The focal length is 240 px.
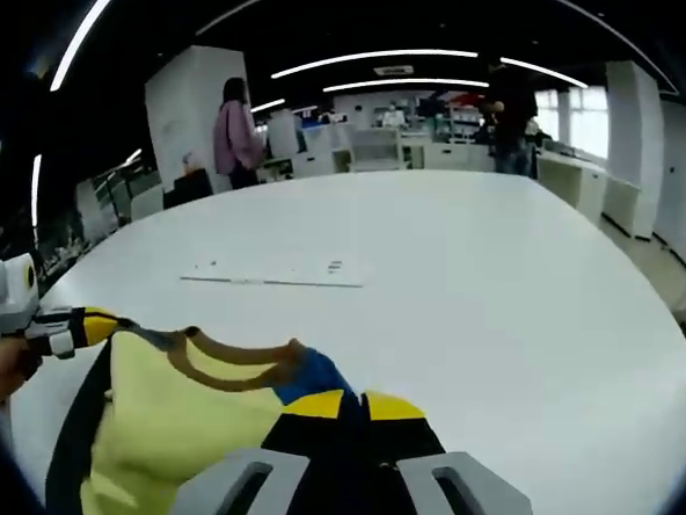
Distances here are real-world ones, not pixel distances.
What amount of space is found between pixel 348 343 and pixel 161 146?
336.8 cm

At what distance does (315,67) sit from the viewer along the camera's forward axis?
13.593 feet

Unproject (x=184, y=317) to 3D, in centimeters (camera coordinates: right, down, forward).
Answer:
(-18.2, 6.4, 23.5)

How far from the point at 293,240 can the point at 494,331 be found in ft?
0.951

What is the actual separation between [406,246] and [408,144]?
1892 mm

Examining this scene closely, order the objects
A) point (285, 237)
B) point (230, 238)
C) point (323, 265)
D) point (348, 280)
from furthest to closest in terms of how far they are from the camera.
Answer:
1. point (230, 238)
2. point (285, 237)
3. point (323, 265)
4. point (348, 280)

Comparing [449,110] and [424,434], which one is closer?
[424,434]

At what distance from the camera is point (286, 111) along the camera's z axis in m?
2.022

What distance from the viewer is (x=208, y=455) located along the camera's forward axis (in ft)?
0.300

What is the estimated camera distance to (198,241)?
0.448 meters

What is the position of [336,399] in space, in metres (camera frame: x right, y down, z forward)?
(-0.003, 0.060, 0.092)

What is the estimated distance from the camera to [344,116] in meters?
5.223

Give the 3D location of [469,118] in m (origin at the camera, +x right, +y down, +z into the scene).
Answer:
(2.758, -3.148, 4.315)

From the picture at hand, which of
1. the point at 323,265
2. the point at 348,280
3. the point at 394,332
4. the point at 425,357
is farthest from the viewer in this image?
the point at 323,265

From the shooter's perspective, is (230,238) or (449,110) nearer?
(230,238)

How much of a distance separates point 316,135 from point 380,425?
2.300m

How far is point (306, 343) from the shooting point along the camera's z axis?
0.183 m

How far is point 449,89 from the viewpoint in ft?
14.025

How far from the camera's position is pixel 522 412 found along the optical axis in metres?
0.098

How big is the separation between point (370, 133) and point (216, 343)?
2033mm

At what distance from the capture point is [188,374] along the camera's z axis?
0.150 metres

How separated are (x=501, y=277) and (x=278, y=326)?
8.76 inches

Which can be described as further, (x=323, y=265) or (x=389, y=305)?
(x=323, y=265)
